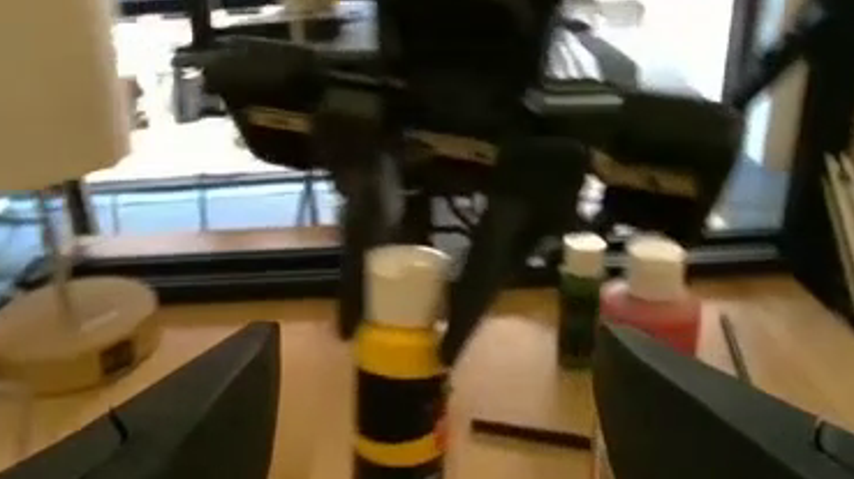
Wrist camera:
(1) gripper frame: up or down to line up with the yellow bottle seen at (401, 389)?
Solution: down
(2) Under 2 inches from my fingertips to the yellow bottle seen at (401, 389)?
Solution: no
